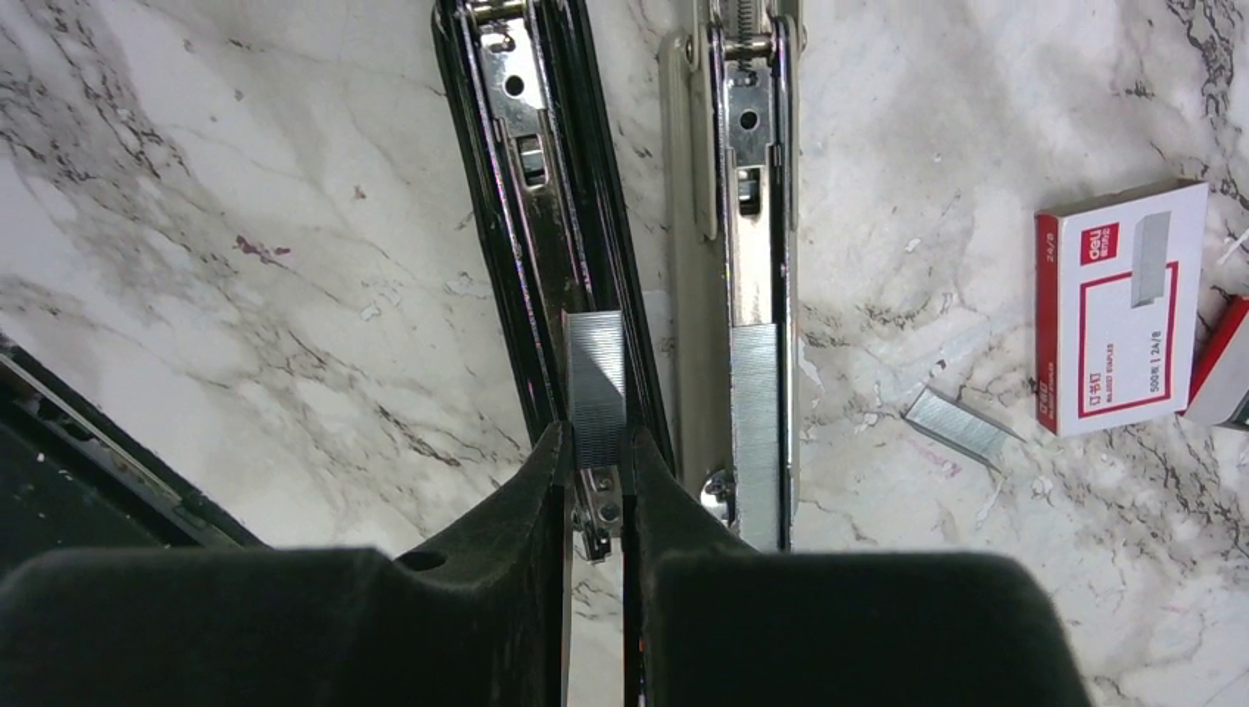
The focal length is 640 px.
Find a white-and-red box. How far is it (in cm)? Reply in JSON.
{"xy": [1117, 242], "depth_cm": 17.0}
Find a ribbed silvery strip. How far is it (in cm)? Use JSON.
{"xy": [595, 327], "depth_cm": 14.2}
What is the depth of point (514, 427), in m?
0.197
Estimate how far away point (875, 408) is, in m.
0.198
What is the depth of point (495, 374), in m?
0.190
